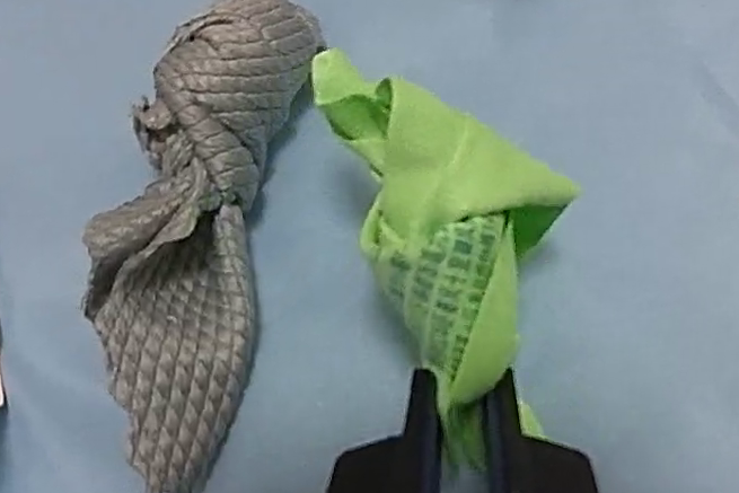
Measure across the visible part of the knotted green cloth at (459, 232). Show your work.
True size ≈ 4.0 cm
Edge pixels: (374, 270), (573, 183)
Size in pixels = √((573 − 374)² + (270 − 183)²) = 217 px
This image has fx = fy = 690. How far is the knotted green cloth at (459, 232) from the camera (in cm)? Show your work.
Depth = focal length × true size / size in pixels = 690 × 4.0 / 217 = 12.7 cm
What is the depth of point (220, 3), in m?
0.163
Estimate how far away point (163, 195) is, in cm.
14.0
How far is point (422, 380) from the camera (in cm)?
11.4
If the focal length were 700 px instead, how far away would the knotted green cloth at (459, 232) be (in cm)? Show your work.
Depth = focal length × true size / size in pixels = 700 × 4.0 / 217 = 12.9 cm
